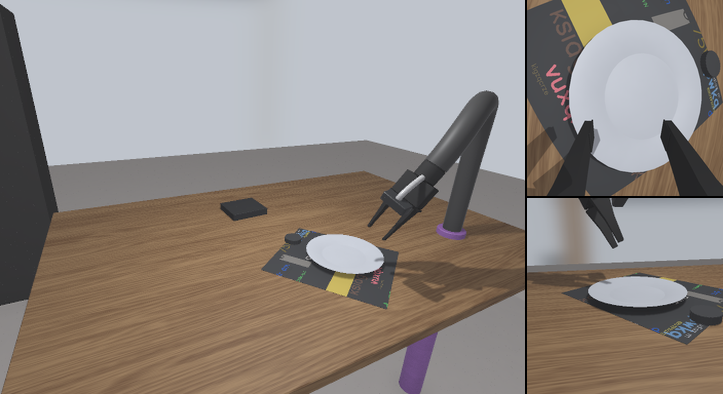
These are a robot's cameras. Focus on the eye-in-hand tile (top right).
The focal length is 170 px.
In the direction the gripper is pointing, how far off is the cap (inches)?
Looks like 7.4 in.
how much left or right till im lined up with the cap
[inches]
Probably 7.0 in to the right.
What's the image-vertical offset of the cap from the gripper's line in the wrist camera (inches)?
Go 0.5 in up.
